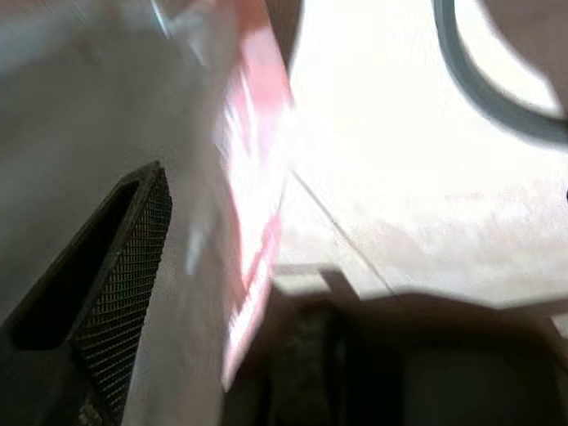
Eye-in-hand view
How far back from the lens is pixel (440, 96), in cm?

35.8 centimetres

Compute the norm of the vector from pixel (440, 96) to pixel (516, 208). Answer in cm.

14.5 centimetres

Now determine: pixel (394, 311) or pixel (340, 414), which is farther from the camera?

pixel (394, 311)

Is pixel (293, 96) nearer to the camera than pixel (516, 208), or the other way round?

pixel (293, 96)

